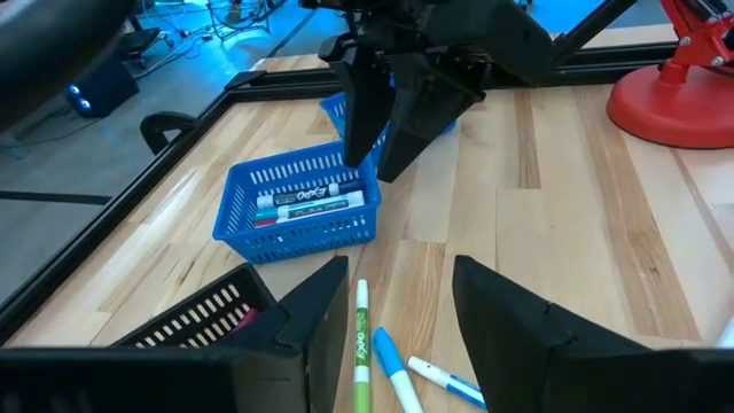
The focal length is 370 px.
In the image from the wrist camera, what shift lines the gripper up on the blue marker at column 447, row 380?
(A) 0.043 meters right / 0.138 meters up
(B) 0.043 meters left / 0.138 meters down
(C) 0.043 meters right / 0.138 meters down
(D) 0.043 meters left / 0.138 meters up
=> C
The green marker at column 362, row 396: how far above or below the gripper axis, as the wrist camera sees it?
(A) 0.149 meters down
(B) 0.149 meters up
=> A
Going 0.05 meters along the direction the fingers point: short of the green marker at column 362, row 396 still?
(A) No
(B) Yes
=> B
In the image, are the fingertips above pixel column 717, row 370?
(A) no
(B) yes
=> B
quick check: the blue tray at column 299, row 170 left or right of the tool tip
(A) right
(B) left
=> B
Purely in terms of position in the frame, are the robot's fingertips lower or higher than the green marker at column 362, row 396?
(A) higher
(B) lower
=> A
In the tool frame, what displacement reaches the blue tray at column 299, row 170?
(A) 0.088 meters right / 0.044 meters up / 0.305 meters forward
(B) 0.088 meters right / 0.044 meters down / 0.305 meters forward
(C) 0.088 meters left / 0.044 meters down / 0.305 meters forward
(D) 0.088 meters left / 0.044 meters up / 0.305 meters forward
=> C
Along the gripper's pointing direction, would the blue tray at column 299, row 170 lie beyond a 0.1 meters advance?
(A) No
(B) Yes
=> B
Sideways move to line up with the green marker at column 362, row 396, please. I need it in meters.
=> 0.015 meters left
